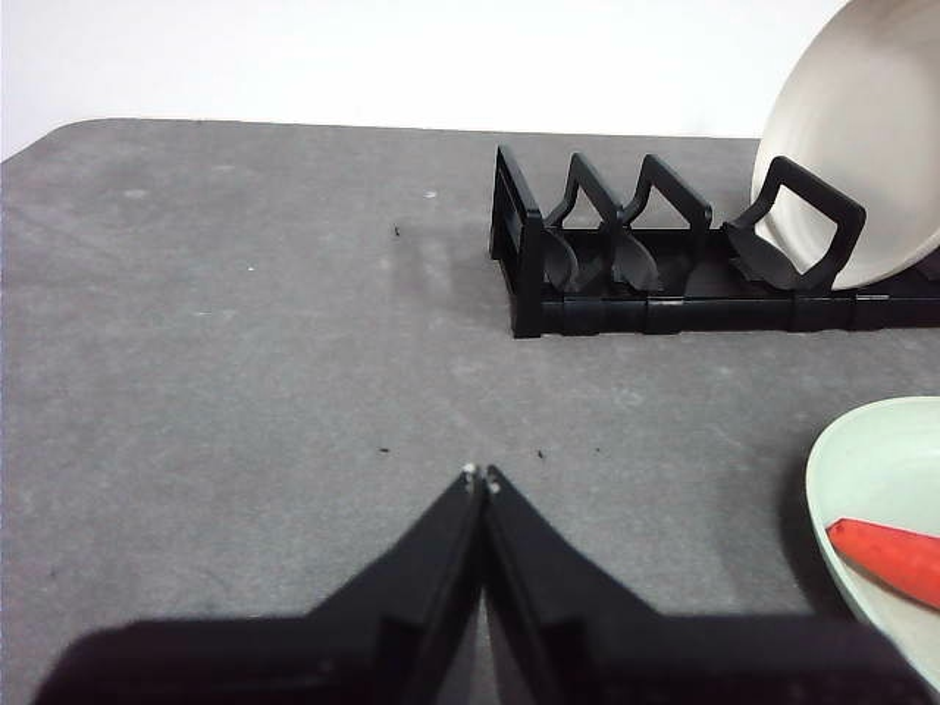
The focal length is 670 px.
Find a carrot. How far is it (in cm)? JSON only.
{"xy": [893, 555], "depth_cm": 25.2}
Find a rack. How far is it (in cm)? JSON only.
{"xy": [661, 278], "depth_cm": 42.6}
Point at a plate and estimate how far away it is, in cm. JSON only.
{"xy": [881, 486], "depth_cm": 29.9}
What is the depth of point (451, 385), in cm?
35.8
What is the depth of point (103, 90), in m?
0.69
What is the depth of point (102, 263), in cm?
44.3
